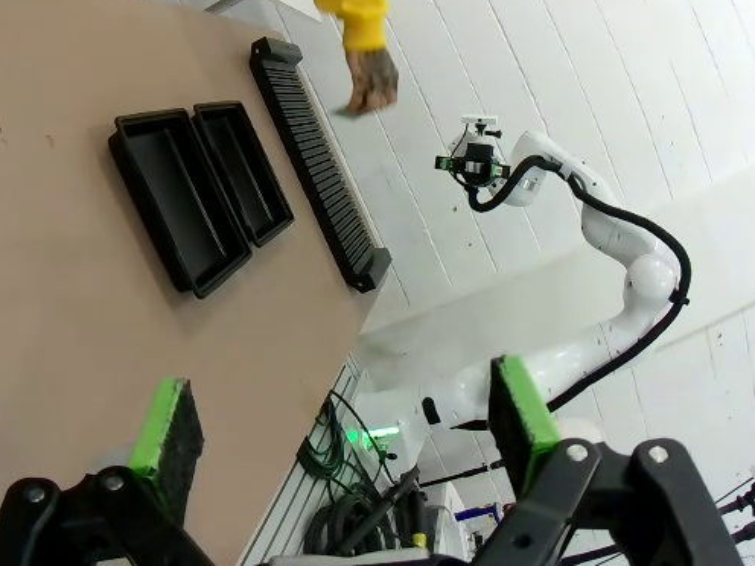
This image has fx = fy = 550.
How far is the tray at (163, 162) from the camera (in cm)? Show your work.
Actual size ≈ 18.6 cm
Opposite edges: (141, 115), (218, 284)
Size in pixels = √((218 - 141)² + (284 - 115)²) = 186 px
Depth = focal length · actual size / size in pixels = 550 · 18.6 / 186 = 55.0 cm
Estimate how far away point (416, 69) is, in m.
2.03
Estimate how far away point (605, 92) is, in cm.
185.2
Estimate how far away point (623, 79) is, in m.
1.82
